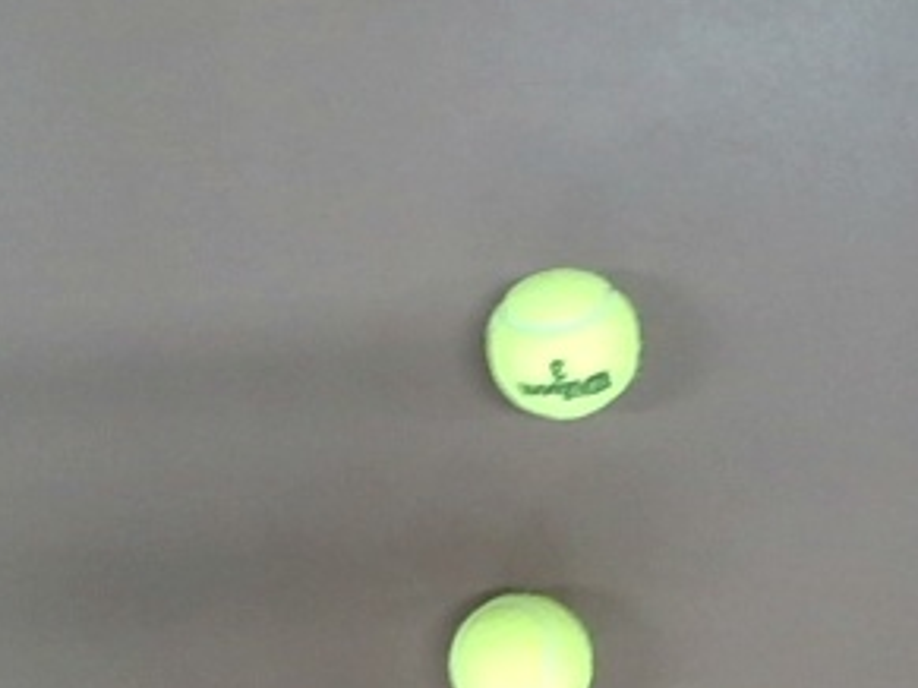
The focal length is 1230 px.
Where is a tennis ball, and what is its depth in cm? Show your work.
Position in the image: (563, 326)
Edges: (487, 344), (638, 344)
Span in the image = 638 - 487 = 151 px
Actual span ≈ 6.6 cm
Distance = focal length · actual span / span in the image = 1230 · 6.6 / 151 = 53.8 cm
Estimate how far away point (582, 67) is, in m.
0.552
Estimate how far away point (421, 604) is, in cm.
61.6
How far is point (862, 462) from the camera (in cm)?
59.4
